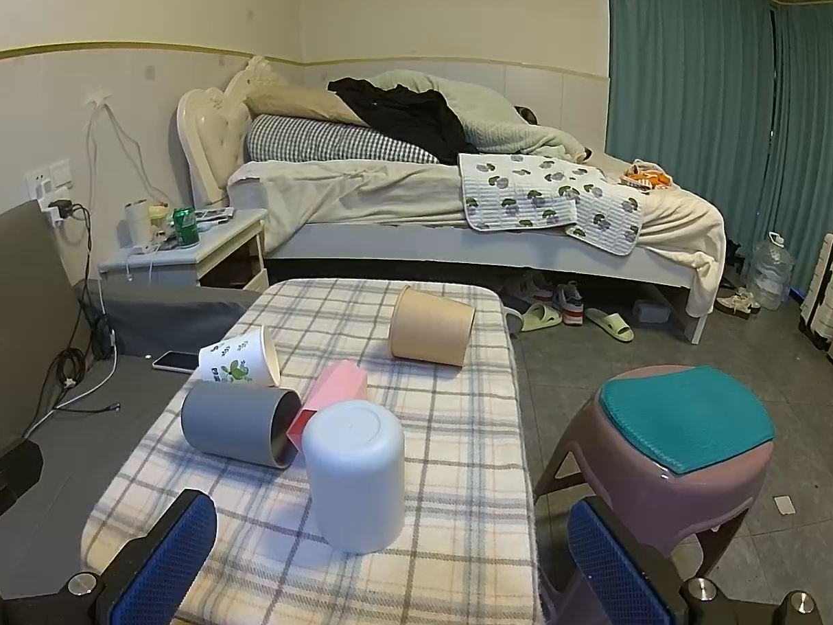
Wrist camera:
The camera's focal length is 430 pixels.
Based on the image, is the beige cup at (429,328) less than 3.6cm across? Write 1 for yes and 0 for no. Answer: 0
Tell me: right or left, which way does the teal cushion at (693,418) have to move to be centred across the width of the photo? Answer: left
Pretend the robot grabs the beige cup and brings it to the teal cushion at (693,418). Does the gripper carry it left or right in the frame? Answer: right
